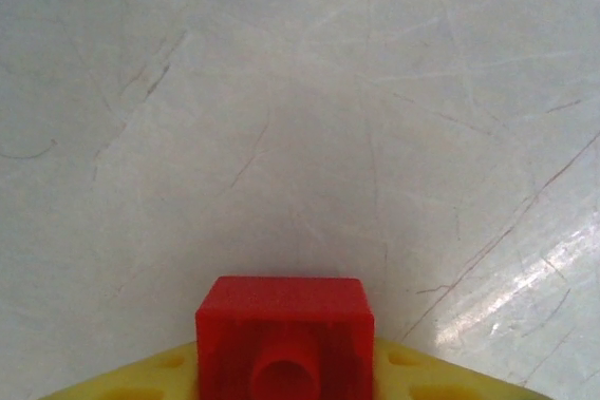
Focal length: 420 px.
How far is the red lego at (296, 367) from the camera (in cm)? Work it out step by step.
Physical size ≈ 3.2 cm
Endpoints: (199, 367), (372, 367)
Apparent size = 372 - 199 = 173 px
Distance from the camera = focal length · physical size / apparent size = 420 · 3.2 / 173 = 7.8 cm
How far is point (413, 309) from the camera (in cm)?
9.5
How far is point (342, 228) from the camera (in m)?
0.093
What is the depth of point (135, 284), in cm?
10.0
